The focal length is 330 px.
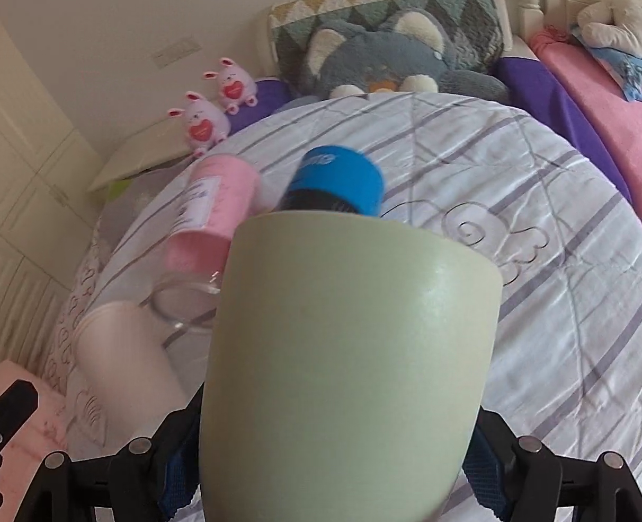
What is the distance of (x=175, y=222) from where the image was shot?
0.217 m

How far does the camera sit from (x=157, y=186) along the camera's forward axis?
99.5cm

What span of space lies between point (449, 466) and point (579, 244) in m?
0.189

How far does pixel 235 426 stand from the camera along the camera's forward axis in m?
0.064

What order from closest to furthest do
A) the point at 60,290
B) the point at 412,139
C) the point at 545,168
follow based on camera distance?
1. the point at 545,168
2. the point at 412,139
3. the point at 60,290

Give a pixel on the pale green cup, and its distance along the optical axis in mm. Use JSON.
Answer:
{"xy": [342, 409], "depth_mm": 59}

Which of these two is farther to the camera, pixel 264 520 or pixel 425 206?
pixel 425 206

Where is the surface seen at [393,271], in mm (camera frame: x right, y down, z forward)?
(14, 2, 63)

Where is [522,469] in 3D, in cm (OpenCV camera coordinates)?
(5.0, 5.0, 5.7)

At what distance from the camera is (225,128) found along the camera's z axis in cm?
71.1

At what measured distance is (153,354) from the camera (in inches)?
7.32

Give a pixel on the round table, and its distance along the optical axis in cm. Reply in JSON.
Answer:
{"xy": [578, 270], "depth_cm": 16.2}

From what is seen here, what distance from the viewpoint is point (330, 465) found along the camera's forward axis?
0.057 metres

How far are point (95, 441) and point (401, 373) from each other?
282mm

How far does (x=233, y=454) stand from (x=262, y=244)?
0.048 meters

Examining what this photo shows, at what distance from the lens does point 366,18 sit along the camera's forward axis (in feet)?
2.360

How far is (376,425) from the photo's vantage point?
5.9 centimetres

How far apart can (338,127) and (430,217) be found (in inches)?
6.56

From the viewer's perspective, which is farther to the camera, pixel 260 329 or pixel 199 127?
pixel 199 127
